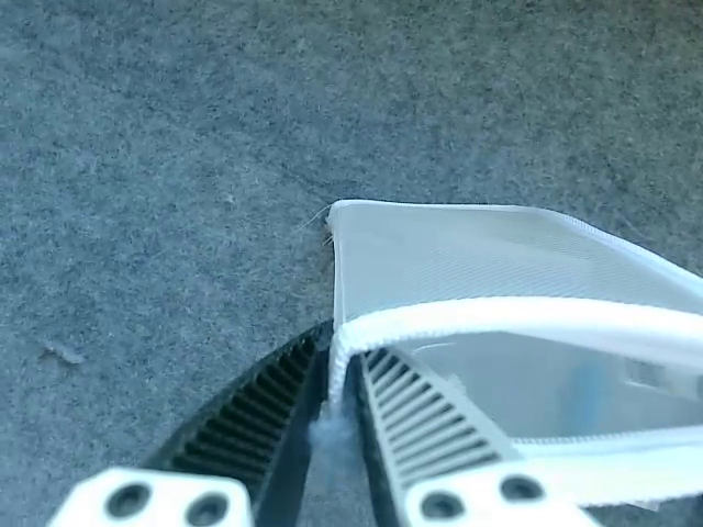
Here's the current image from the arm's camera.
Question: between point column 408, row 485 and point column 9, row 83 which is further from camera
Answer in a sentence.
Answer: Looking at point column 408, row 485 and point column 9, row 83, the one further back is point column 9, row 83.

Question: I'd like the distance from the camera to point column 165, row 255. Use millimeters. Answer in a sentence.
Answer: In camera coordinates, point column 165, row 255 has a depth of 294 millimetres.

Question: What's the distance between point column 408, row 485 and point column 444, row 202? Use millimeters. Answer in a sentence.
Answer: The segment joining point column 408, row 485 and point column 444, row 202 has a length of 236 millimetres.

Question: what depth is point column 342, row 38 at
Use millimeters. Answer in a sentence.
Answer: The distance from the camera to point column 342, row 38 is 312 millimetres.

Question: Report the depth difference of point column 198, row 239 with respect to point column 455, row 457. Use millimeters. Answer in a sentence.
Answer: Point column 198, row 239 is farther from the camera than point column 455, row 457 by 211 millimetres.

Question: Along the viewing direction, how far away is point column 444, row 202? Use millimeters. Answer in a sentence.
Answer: The distance between the lens and point column 444, row 202 is 299 millimetres.

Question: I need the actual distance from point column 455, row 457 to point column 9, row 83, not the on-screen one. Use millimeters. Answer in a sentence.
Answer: The real-world distance between point column 455, row 457 and point column 9, row 83 is approximately 348 millimetres.

